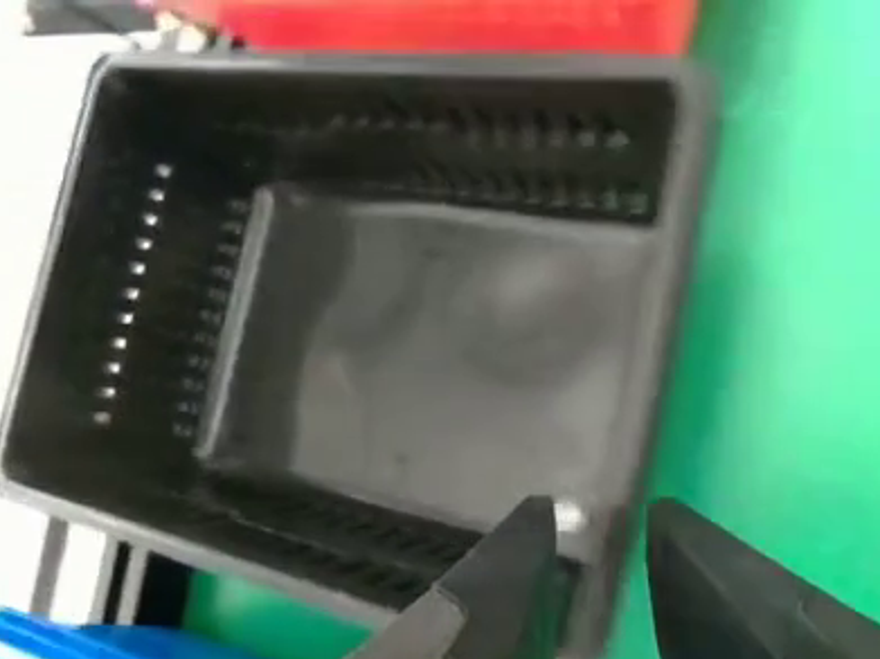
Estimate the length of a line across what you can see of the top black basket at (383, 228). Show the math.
Real size: about 11.4 cm
Edge pixels: (292, 592), (407, 60)
Apparent size = sqrt((407 - 292)^2 + (592 - 60)^2) = 544 px
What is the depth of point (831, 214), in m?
0.176
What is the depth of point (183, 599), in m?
0.229
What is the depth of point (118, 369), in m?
0.203
